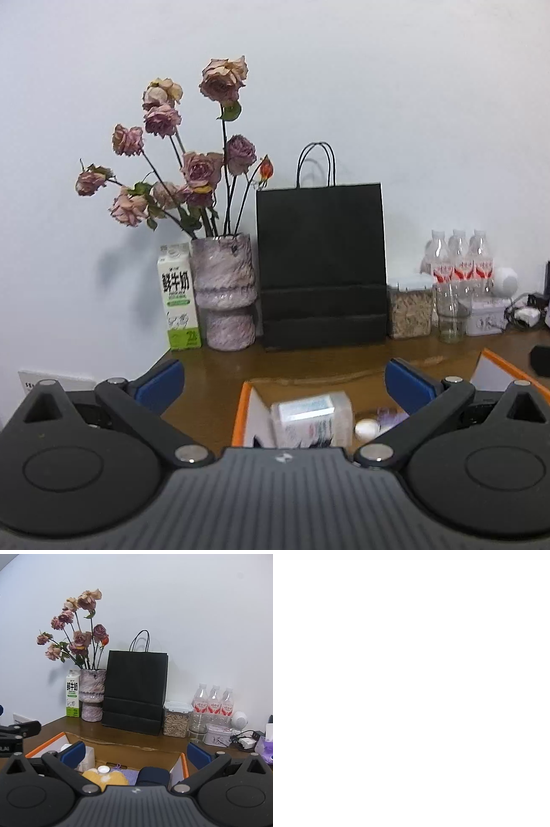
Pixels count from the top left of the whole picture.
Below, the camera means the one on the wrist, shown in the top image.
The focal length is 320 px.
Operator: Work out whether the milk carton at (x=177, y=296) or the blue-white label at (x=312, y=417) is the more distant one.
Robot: the milk carton
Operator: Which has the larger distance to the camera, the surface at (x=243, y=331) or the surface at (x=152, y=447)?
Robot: the surface at (x=243, y=331)
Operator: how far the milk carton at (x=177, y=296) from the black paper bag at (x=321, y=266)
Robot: 32 cm
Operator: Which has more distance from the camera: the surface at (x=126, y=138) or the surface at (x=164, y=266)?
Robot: the surface at (x=164, y=266)
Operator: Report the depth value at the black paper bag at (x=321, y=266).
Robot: 62 cm
